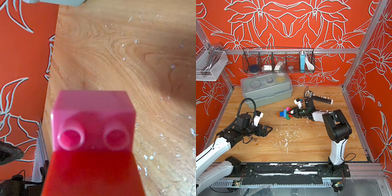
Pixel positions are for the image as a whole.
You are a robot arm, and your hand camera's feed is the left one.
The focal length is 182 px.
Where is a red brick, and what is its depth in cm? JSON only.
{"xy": [93, 192], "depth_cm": 6.1}
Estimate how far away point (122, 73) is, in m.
0.24
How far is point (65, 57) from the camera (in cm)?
49.0
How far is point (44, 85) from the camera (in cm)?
75.0
